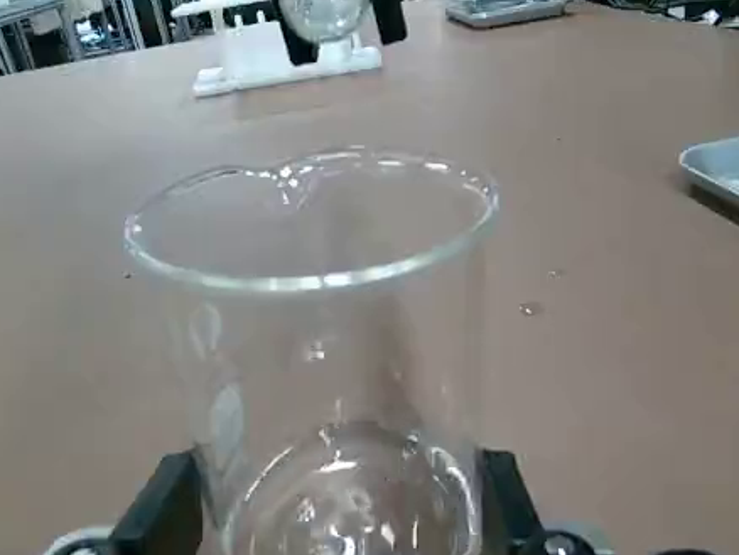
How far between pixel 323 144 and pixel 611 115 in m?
0.221

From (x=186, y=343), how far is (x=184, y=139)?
471mm

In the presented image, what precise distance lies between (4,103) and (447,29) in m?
0.645

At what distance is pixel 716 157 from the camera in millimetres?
349

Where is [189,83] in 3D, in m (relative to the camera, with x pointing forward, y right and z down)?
(0.840, -0.234, -0.253)

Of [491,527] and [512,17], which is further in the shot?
[512,17]

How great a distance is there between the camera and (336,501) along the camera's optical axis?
0.181m

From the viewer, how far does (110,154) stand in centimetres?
59.0

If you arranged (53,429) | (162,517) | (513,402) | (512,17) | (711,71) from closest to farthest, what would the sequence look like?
1. (162,517)
2. (513,402)
3. (53,429)
4. (711,71)
5. (512,17)

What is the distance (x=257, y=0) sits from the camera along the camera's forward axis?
72.3cm

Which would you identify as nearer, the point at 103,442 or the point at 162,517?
the point at 162,517

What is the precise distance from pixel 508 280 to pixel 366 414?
4.62 inches

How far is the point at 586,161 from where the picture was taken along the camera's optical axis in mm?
399

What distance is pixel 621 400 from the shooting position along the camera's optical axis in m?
0.214

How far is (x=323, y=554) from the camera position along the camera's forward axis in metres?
0.171

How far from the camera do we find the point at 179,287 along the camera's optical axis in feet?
0.484

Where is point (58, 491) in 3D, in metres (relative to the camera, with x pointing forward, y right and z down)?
(0.218, -0.102, 0.070)

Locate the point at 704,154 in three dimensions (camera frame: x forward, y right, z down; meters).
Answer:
(0.349, 0.183, -0.067)

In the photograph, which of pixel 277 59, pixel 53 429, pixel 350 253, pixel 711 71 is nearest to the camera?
pixel 350 253

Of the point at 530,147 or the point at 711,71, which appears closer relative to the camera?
the point at 530,147

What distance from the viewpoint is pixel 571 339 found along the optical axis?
0.806 feet

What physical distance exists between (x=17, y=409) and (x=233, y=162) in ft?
0.939

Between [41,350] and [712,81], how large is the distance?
0.510 meters
